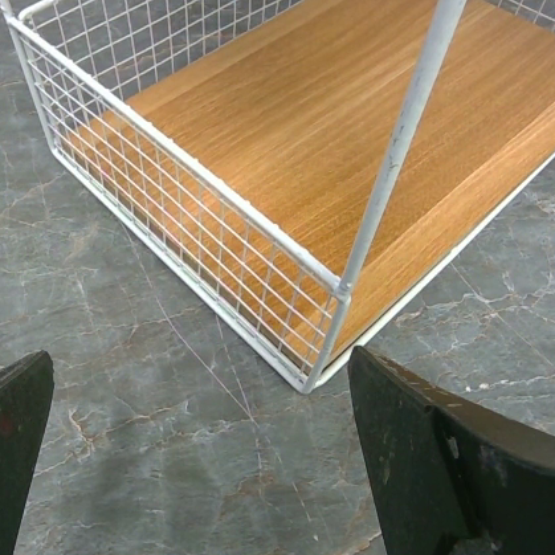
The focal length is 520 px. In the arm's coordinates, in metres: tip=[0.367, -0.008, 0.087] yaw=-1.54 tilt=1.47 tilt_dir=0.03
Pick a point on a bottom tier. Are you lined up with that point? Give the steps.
Bottom tier: pixel (288, 111)
Going straight down, the gripper lands at: (207, 446)
Gap right in the picture: about 0.048 m
Gap up in the picture: about 0.185 m
Picture right, in the arm's axes = (cos(yaw), sin(yaw)) = (cos(-1.54), sin(-1.54)) = (0.031, -1.000)
Picture up, in the arm's axes = (-sin(yaw), cos(yaw)) = (1.000, 0.031)
Move = gap right * picture right + gap up * picture up = 0.048 * (0.031, -1.000) + 0.185 * (1.000, 0.031) = (0.186, -0.042) m
Target = tip + move = (0.367, -0.008) + (0.186, -0.042) = (0.553, -0.050) m
Distance to move = sqrt(0.186^2 + (-0.042)^2) = 0.191 m
Lined up (within 0.02 m)? 0.191 >= 0.02, so no
